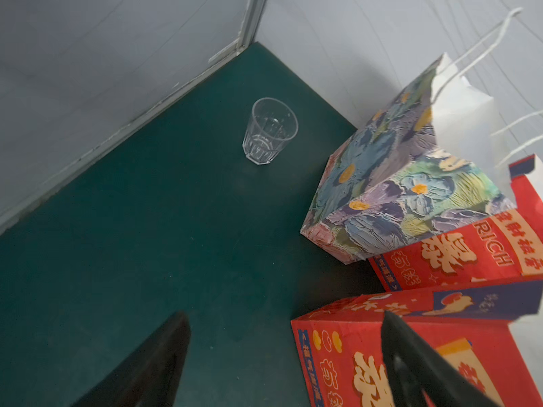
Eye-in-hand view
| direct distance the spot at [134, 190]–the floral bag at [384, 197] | 34.1 centimetres |
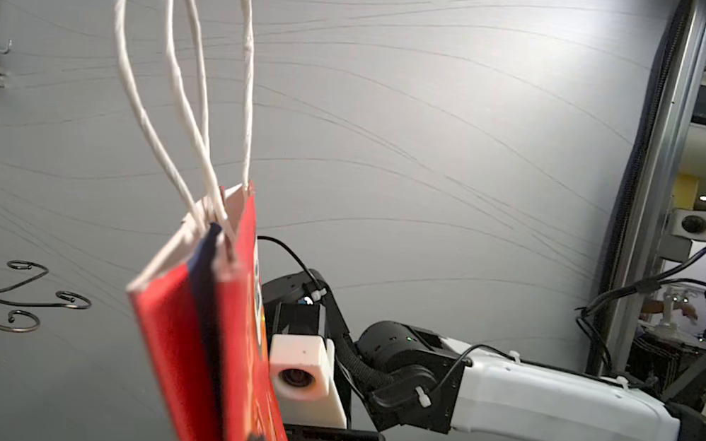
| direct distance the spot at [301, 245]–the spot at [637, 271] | 45.1 centimetres |
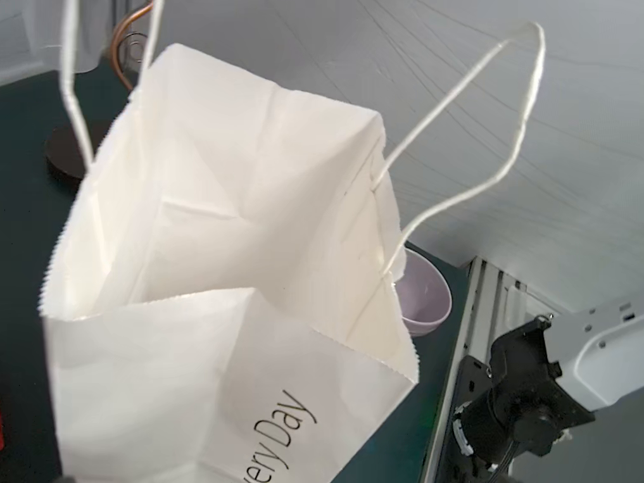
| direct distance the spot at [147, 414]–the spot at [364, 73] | 55.8 centimetres |
